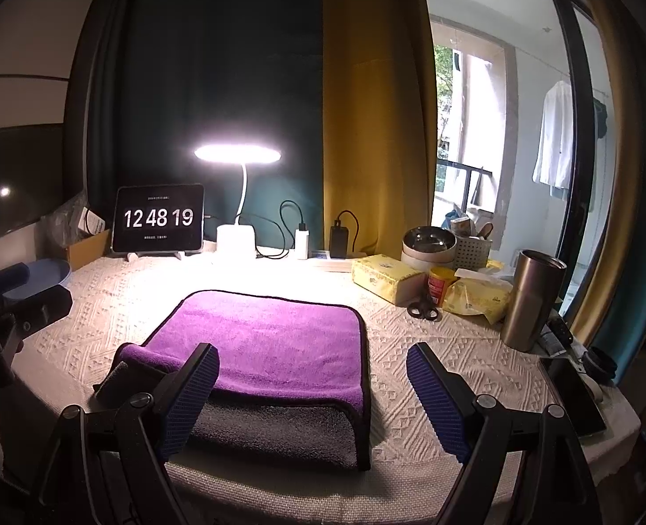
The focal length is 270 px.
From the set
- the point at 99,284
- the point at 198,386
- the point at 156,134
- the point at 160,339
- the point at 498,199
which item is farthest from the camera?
the point at 498,199

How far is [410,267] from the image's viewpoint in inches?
20.53

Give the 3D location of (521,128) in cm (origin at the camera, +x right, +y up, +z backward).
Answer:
(170.8, 115.2, -166.5)

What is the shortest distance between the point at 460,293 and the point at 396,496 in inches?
14.37

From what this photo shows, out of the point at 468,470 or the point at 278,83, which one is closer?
the point at 468,470

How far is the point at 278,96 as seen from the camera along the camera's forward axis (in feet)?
1.754

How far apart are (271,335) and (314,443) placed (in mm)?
193

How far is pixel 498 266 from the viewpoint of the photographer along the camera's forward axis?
57.9cm

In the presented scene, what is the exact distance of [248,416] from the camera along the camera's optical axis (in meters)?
0.218

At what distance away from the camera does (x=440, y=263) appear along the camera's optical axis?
515 millimetres

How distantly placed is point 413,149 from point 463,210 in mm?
2004

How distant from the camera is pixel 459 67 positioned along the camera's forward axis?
1.987 metres

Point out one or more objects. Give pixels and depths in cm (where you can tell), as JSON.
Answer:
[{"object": "steel tumbler", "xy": [530, 299], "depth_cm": 32.1}, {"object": "phone", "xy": [575, 394]}]

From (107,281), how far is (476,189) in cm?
270.0

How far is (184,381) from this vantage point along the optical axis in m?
0.076

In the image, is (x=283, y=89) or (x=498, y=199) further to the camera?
(x=498, y=199)

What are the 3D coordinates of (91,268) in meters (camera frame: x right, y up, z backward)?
(-0.544, -0.010, -0.472)

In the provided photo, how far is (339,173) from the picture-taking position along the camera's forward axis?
622mm
